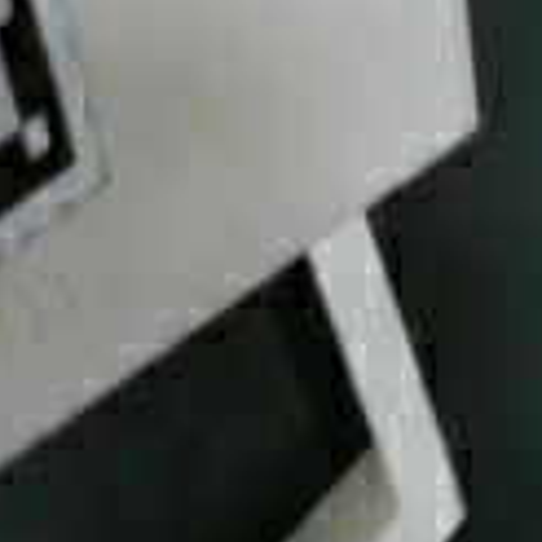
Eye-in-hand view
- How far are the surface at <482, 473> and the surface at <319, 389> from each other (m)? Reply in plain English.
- About 0.084 m.
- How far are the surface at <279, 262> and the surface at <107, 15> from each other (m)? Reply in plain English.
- About 0.029 m.
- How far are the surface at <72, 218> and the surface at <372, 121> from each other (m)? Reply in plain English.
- About 0.039 m.
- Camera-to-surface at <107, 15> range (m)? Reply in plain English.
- It's 0.079 m away.
